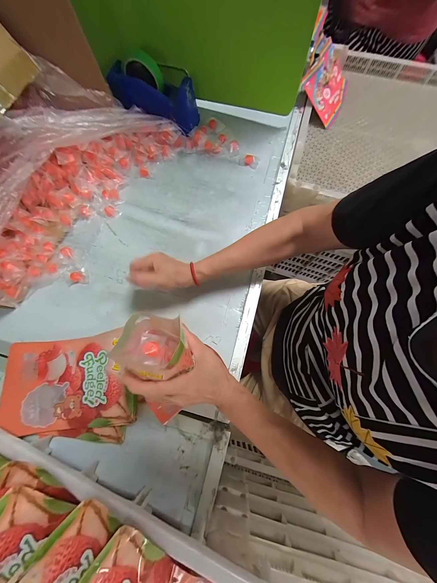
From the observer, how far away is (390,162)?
57.3cm

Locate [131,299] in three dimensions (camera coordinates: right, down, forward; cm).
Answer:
(-18.8, 1.8, 43.9)

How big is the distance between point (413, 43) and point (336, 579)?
1.68 meters

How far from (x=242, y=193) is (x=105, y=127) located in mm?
323

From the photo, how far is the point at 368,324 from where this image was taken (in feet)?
0.74

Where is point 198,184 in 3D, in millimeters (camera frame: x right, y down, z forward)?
(-51, -271, 516)

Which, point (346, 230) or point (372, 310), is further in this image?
point (346, 230)

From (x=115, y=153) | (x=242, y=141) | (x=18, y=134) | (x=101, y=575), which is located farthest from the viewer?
(x=242, y=141)

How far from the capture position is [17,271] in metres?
0.42

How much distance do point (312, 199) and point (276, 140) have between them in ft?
0.67

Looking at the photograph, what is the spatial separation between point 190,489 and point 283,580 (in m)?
0.17

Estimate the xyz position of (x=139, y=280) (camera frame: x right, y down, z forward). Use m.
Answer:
(-0.131, -0.019, 0.337)

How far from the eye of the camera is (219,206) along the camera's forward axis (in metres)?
0.49

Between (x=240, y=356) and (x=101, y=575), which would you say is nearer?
(x=101, y=575)

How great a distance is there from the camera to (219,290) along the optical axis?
1.444 feet

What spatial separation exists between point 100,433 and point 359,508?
39.2 cm

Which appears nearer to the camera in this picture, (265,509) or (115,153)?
(265,509)

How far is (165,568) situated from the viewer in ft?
0.82

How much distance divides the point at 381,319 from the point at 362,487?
0.20 metres

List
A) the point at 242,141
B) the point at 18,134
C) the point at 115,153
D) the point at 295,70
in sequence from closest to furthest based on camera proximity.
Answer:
the point at 18,134 < the point at 115,153 < the point at 242,141 < the point at 295,70

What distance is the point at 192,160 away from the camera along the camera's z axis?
0.55m

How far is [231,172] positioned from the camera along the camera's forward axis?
20.93 inches

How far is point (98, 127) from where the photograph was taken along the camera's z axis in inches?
16.58
